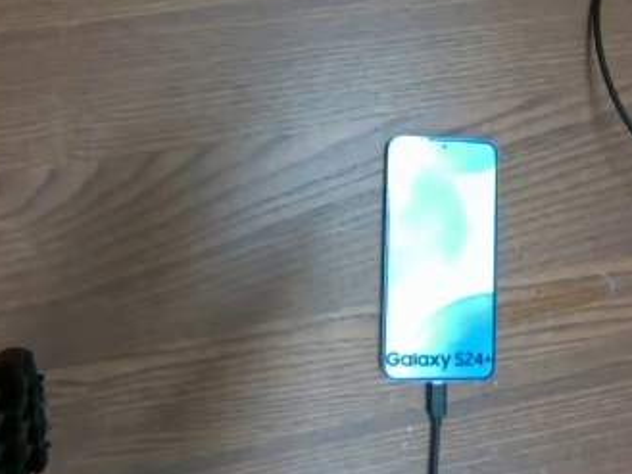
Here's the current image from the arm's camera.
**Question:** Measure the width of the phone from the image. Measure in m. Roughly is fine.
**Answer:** 0.08

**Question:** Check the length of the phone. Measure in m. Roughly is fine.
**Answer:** 0.16

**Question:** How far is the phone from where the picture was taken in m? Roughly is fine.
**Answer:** 0.41

